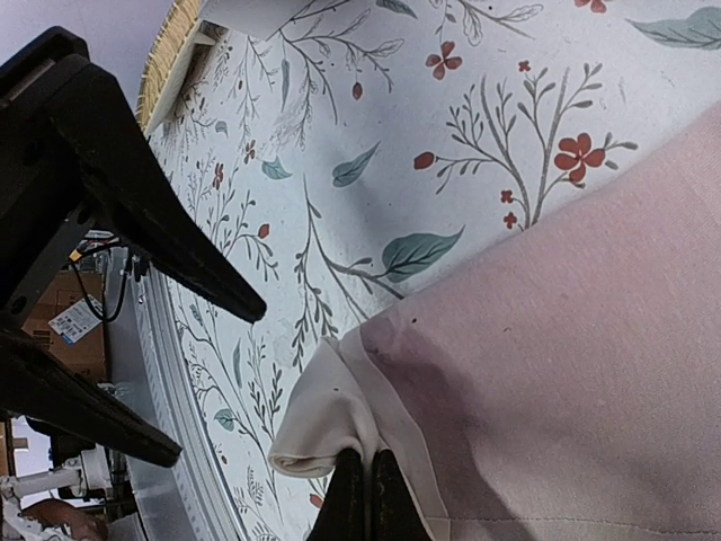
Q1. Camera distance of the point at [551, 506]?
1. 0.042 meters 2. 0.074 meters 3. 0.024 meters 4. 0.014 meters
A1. 2.

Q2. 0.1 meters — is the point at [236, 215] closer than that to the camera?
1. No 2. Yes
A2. 1.

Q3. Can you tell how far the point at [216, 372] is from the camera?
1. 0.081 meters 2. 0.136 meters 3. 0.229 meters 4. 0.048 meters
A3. 3.

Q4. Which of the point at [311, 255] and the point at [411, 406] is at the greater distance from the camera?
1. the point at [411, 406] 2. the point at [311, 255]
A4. 2.

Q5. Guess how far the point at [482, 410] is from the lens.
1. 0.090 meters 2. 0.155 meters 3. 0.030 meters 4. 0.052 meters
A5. 1.

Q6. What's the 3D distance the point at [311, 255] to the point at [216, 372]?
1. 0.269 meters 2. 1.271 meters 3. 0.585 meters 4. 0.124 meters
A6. 4.

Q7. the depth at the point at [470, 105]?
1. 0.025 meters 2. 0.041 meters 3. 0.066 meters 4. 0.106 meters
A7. 4.

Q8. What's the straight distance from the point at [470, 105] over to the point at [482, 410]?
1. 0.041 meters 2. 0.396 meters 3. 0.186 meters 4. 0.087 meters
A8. 4.

